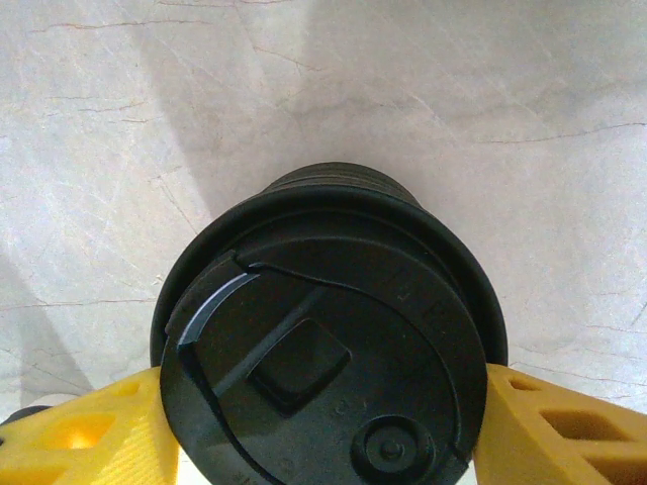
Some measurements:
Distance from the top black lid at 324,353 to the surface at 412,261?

approx. 2.5 centimetres

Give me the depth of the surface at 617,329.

approx. 17.8 centimetres

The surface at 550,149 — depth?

approx. 15.7 centimetres

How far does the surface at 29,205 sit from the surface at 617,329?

approx. 27.4 centimetres

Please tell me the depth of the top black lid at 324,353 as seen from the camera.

approx. 8.0 centimetres

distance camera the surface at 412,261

approx. 7.6 centimetres

